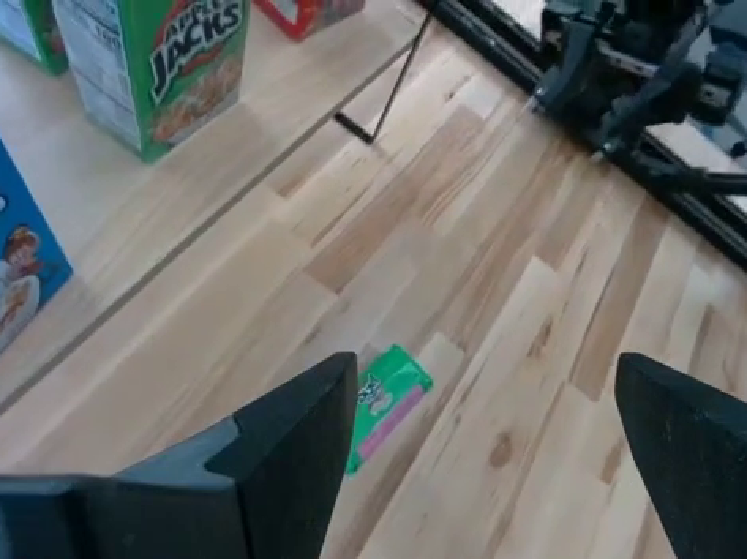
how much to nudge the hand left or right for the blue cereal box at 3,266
0.178 meters to the left
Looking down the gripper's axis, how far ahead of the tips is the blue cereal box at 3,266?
0.085 meters
